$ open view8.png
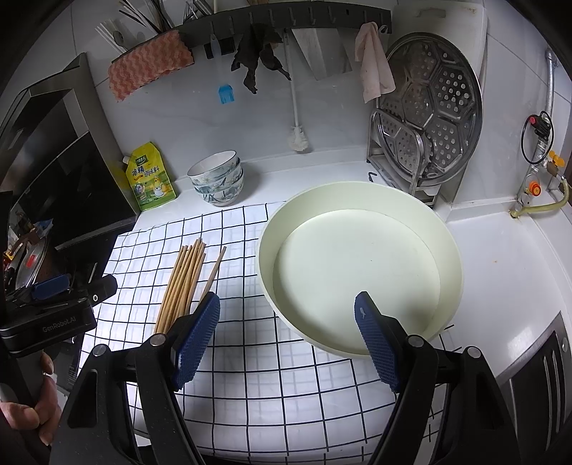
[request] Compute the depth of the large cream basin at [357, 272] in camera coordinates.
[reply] About 31.3 centimetres
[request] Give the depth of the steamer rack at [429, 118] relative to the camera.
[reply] About 28.0 centimetres
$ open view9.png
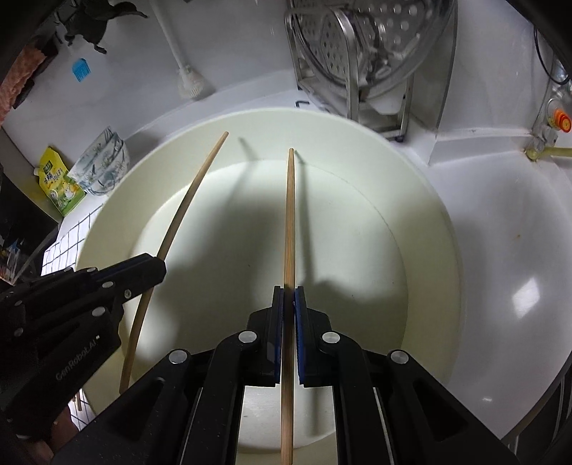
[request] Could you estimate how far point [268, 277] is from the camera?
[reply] About 15.9 centimetres
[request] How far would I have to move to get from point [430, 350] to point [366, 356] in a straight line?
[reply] About 4.6 centimetres
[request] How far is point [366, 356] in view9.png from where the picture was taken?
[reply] About 7.2 centimetres
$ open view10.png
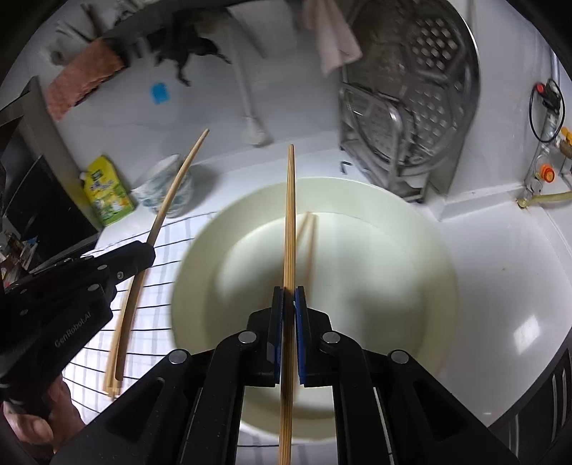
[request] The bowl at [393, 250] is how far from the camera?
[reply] About 25.6 centimetres
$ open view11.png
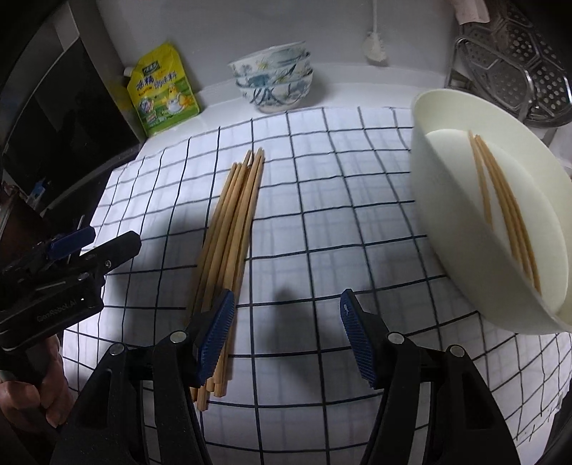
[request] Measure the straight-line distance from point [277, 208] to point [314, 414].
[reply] About 17.5 centimetres
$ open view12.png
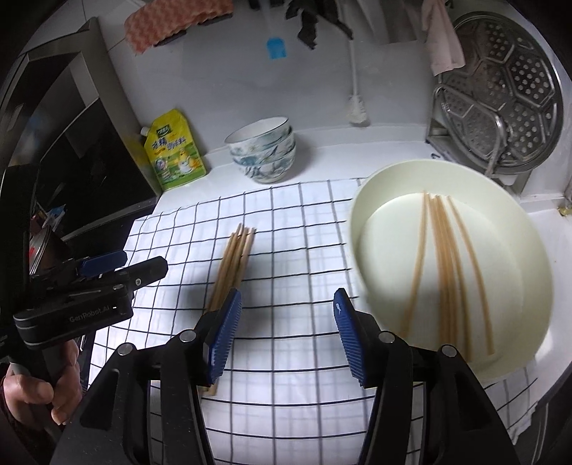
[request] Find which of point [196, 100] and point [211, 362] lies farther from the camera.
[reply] Point [196, 100]
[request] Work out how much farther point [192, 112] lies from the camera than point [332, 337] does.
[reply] About 15.9 centimetres
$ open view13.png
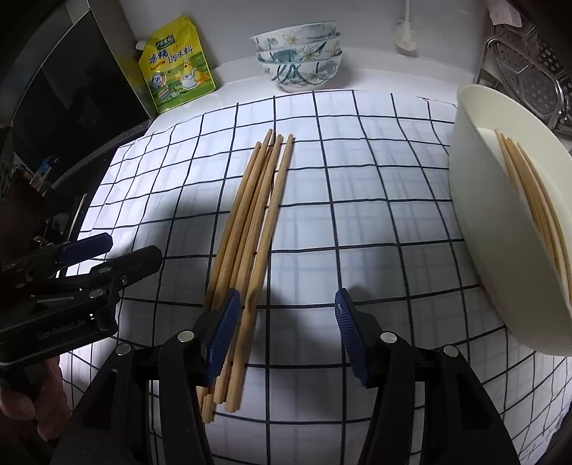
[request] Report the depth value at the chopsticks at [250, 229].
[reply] About 16.5 centimetres
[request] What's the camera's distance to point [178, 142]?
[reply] About 23.6 centimetres
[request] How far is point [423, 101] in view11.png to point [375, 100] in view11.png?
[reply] About 17.2 centimetres
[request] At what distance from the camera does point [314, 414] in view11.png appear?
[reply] About 11.7 centimetres
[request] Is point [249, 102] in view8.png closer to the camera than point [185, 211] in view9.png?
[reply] Nope
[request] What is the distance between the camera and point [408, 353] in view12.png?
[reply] About 6.5 centimetres
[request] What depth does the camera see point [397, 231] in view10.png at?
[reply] About 25.6 centimetres
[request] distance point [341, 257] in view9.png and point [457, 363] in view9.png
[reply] About 13.7 centimetres
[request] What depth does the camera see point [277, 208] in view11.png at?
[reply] About 20.3 centimetres
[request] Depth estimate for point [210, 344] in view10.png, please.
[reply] About 22.0 centimetres
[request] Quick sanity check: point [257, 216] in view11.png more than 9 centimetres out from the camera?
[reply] Yep
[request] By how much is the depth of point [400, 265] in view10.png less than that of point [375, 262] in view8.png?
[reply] 7.6 centimetres
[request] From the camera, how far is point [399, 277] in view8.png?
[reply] About 29.5 centimetres
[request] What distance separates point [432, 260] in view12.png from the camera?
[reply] About 22.5 centimetres
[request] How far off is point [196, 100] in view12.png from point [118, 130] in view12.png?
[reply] About 17.9 centimetres
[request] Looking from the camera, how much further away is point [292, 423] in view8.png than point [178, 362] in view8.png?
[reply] About 13.6 centimetres
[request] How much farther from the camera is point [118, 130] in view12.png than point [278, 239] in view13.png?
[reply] 14.8 centimetres
